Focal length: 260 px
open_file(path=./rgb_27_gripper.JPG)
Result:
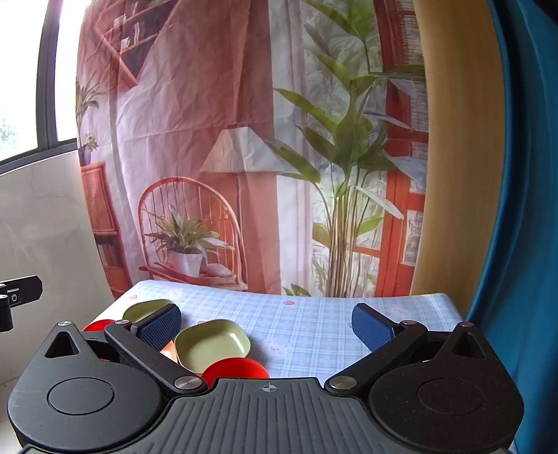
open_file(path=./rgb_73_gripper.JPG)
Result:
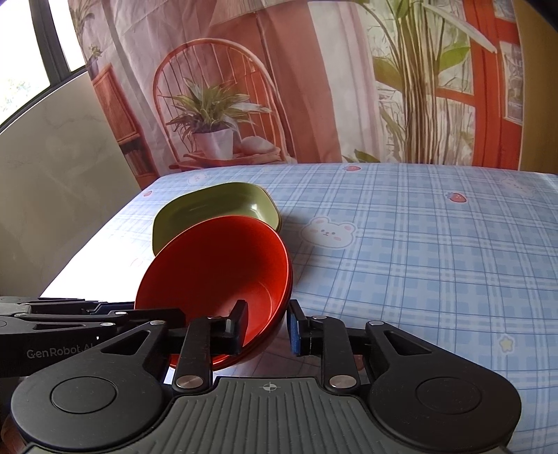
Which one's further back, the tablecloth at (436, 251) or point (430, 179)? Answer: Point (430, 179).
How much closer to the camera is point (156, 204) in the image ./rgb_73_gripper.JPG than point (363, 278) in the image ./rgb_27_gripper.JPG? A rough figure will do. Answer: 239 millimetres.
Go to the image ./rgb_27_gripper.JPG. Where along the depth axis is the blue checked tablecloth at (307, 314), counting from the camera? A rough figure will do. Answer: 628 millimetres.
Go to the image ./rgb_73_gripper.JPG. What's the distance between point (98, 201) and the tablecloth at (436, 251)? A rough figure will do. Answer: 1264 millimetres.
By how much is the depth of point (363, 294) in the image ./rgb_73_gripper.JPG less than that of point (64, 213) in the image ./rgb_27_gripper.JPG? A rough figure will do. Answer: 724 millimetres.
